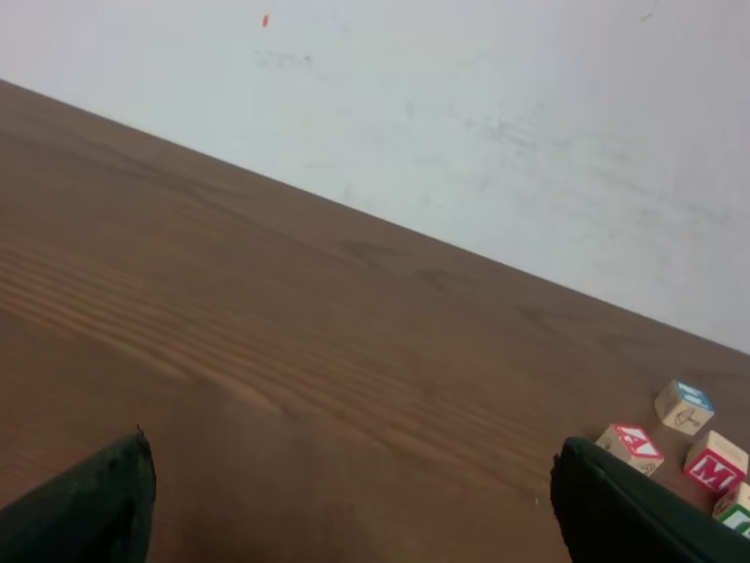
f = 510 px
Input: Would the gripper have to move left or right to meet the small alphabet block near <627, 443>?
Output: Right.
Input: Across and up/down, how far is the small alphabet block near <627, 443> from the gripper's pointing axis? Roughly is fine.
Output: Right 19 cm, down 18 cm.
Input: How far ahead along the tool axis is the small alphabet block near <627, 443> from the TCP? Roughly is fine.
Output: Roughly 20 cm.
